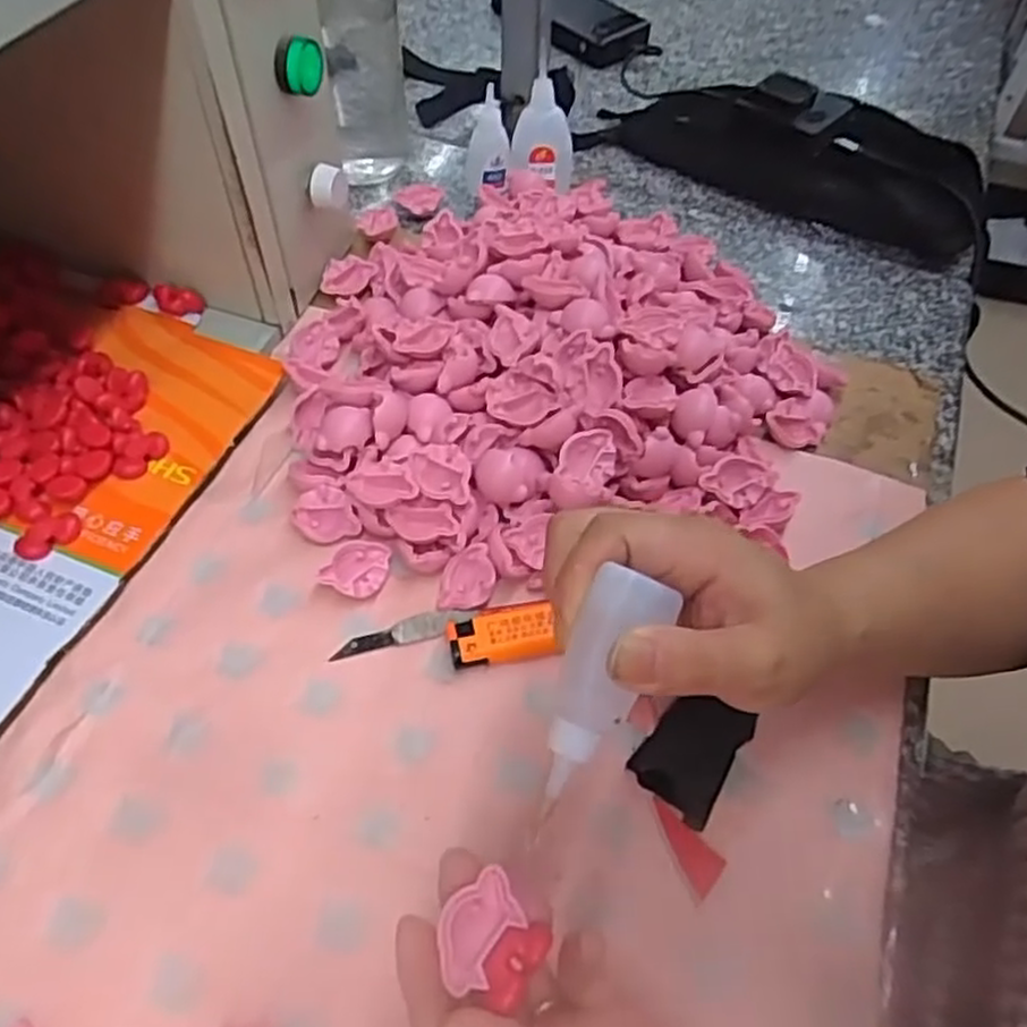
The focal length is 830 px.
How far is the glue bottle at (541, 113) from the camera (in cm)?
60.3
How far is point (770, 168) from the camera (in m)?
0.645
